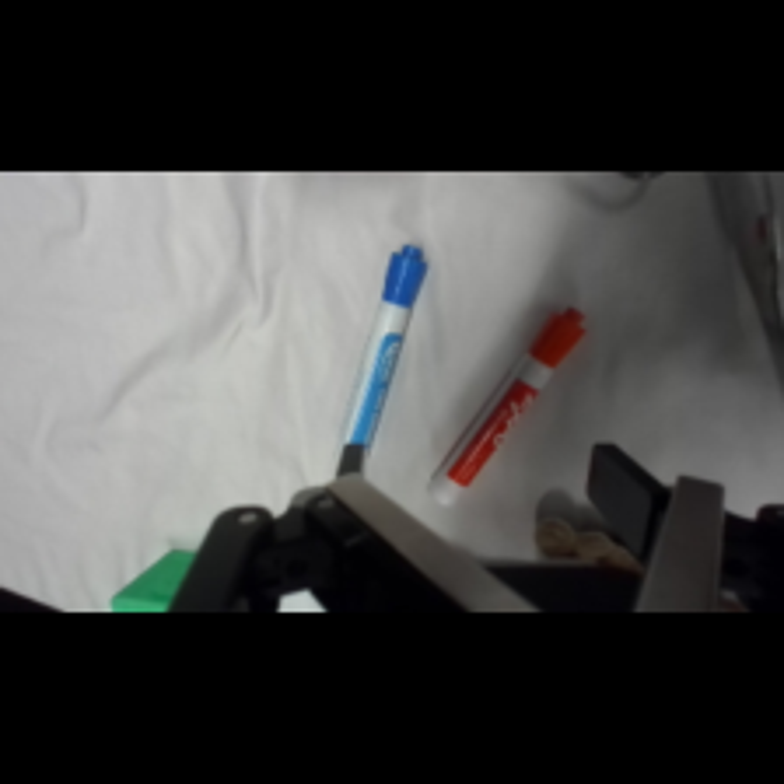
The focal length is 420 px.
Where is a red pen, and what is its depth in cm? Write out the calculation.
Pixel: (561, 337)
Edges: (437, 501), (578, 313)
Size in pixels = √((578 - 437)² + (501 - 313)²) = 235 px
Physical size ≈ 11.6 cm
Distance = focal length · physical size / size in pixels = 420 · 11.6 / 235 = 20.7 cm
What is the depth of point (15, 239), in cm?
27.1
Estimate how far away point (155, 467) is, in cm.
28.9
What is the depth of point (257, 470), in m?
0.27
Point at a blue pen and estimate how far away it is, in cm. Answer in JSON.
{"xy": [407, 274], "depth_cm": 21.3}
